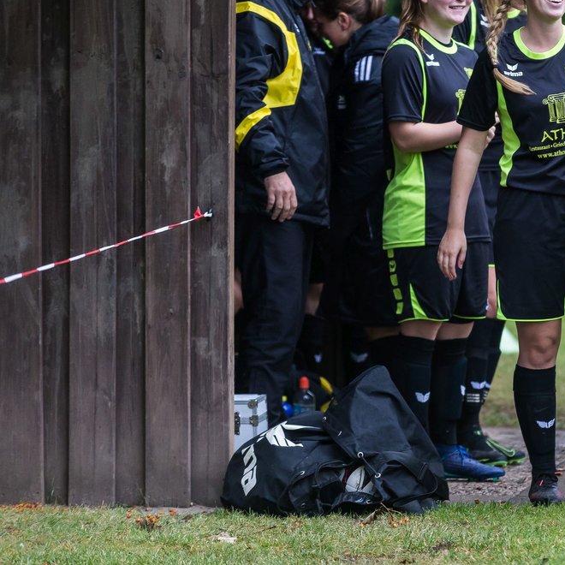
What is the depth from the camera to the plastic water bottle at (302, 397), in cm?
1339.8
